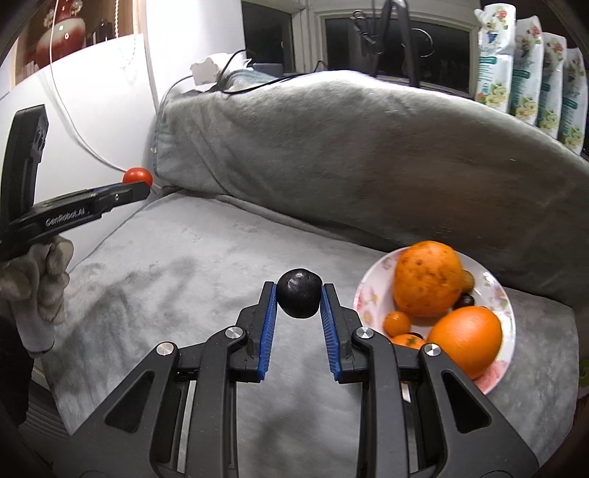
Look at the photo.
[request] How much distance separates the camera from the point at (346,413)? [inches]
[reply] I'd say 5.3in.
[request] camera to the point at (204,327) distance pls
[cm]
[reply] Estimated at 20.8cm.
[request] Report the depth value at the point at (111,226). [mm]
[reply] Roughly 357mm from the viewpoint.
